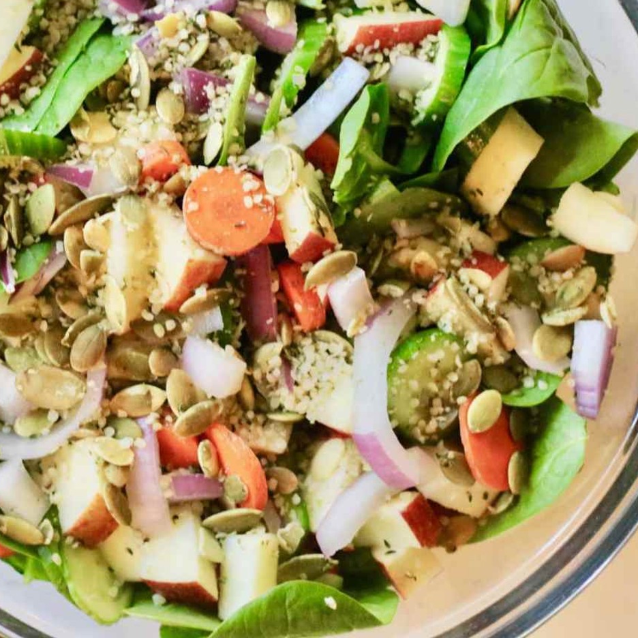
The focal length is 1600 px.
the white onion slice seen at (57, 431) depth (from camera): 0.474 meters.
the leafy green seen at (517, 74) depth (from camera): 0.445 meters.
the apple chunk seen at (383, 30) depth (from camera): 0.468 meters.
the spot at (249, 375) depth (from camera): 0.476 meters.
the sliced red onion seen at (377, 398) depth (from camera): 0.461 meters.
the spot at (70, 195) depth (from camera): 0.473 meters.
